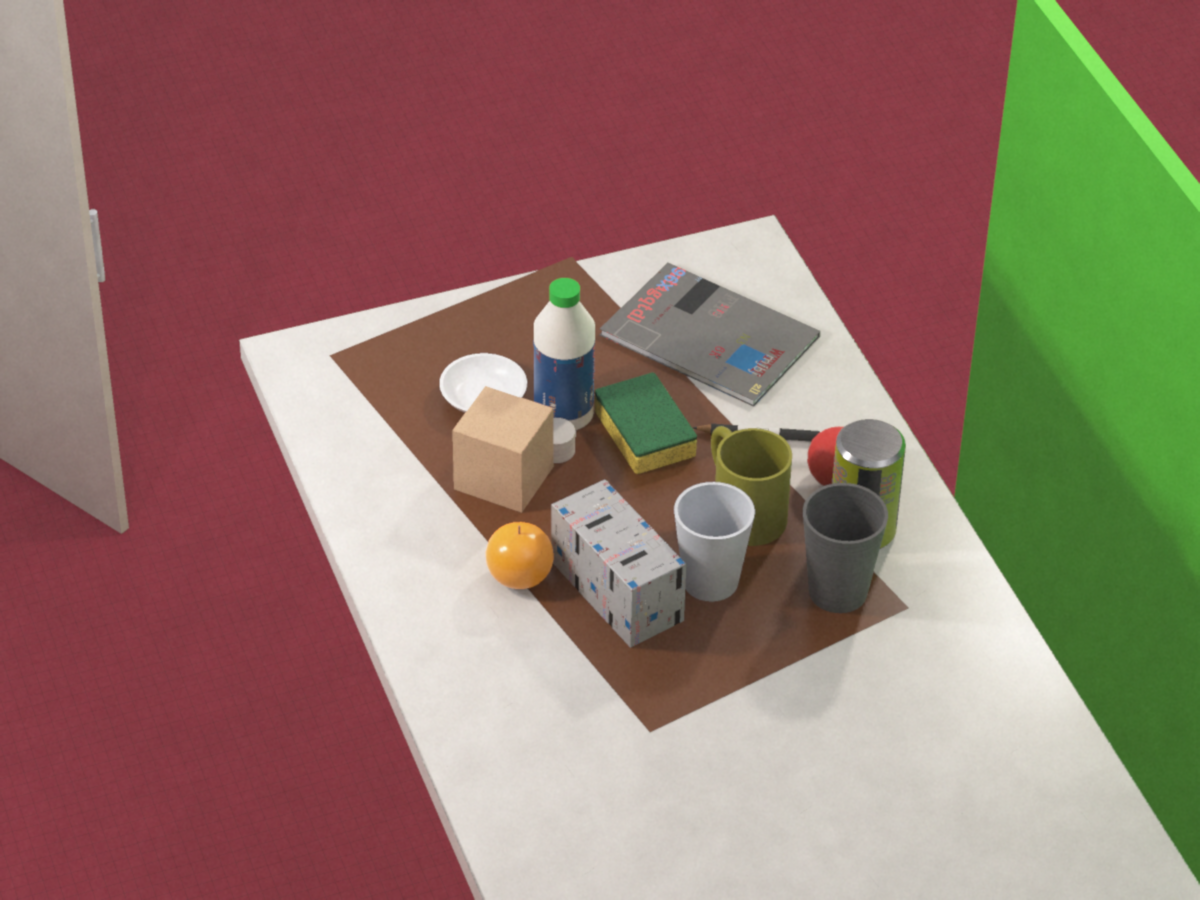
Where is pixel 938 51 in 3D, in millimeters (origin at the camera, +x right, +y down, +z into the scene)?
(530, -624, 5057)

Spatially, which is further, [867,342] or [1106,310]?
[867,342]

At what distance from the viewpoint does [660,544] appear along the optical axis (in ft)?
9.89

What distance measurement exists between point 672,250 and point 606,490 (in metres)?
0.46

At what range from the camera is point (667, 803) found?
289.4cm

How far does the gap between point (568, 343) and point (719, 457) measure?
19.6 cm

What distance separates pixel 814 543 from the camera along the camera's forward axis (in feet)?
9.85

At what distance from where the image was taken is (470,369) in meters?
3.29

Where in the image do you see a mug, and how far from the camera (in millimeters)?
(756, 476), 3156 millimeters

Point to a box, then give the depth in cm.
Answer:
(503, 448), 310.3 cm

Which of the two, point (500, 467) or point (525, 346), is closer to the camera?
point (500, 467)

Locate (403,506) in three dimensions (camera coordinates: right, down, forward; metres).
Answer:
(-0.192, 0.055, 3.158)

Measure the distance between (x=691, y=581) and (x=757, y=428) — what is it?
0.17 m

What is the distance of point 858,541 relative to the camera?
2.98 meters

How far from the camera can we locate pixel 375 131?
16.056 feet

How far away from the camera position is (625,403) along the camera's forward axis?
3.22 metres

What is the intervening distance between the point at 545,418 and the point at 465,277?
1.55 meters

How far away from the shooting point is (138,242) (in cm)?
470.1
